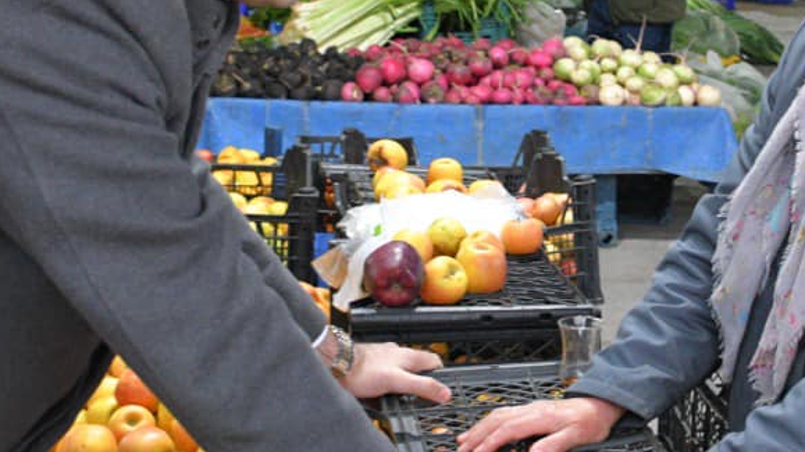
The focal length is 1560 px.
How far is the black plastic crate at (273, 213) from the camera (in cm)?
331.4
